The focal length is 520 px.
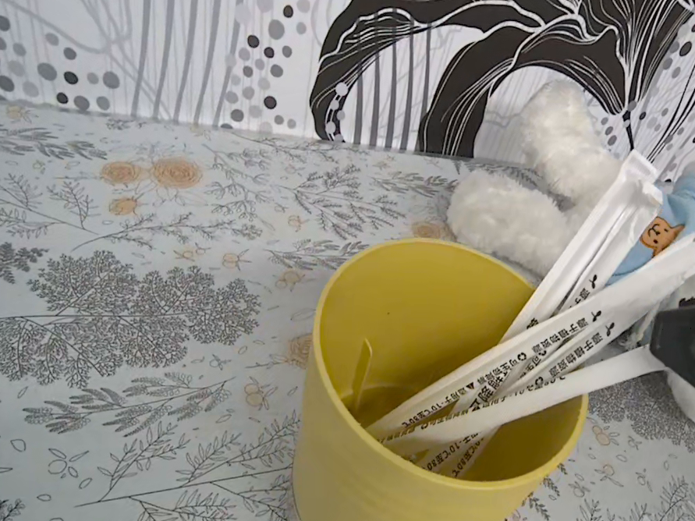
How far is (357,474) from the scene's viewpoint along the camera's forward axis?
18.8cm

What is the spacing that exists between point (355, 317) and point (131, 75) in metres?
0.393

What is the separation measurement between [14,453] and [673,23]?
68.8cm

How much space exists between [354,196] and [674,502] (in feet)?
1.178

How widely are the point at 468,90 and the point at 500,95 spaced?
4.0cm

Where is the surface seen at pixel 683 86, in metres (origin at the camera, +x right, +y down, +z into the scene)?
(0.418, -0.203, 0.606)

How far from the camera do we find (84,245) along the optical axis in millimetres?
419

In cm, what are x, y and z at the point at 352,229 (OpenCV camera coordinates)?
(1.0, -2.4, 48.0)

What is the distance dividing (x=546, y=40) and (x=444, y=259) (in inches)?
16.22

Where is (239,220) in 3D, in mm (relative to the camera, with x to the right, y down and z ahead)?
(-84, -29, 463)

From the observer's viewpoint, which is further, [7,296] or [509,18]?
[509,18]

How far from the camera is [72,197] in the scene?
450 millimetres

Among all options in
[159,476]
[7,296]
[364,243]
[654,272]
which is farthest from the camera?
[364,243]

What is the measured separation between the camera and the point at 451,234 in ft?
1.634

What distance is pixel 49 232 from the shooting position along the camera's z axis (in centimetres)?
42.3

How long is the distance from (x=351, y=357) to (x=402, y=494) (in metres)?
0.104

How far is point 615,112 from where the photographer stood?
62.0 centimetres

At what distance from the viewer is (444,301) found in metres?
0.265

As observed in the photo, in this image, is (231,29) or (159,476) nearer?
(159,476)

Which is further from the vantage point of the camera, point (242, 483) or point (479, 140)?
point (479, 140)

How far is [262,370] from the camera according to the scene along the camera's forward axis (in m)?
0.370

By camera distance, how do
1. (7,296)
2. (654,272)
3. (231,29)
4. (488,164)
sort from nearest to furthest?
(654,272) → (7,296) → (231,29) → (488,164)

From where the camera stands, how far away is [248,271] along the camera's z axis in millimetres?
427
